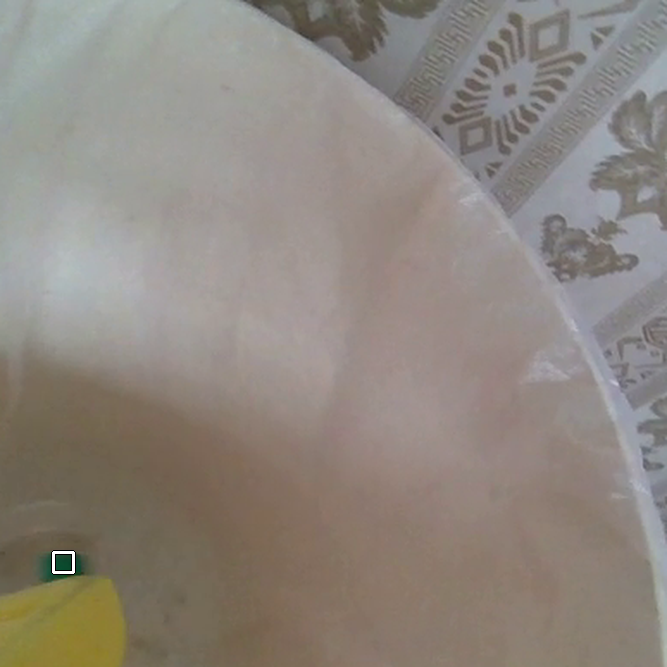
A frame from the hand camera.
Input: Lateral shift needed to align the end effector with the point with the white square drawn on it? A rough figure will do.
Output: left by 16 centimeters
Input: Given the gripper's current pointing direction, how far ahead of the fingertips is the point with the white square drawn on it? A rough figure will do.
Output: 16 centimeters
